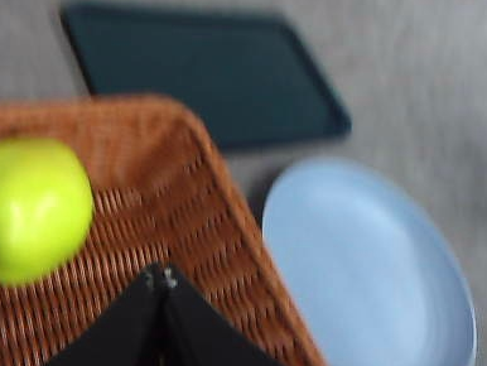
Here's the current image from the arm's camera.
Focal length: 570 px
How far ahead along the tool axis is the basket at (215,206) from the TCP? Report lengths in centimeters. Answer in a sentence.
For the fingertips to be even with the basket at (215,206), the arm must advance 22.2 centimeters.
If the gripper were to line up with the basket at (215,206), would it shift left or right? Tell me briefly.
Measured against the claw, the basket at (215,206) lies right.
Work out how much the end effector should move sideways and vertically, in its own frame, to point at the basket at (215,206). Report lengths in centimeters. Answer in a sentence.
Move the gripper 3.5 centimeters to the right and 8.1 centimeters down.
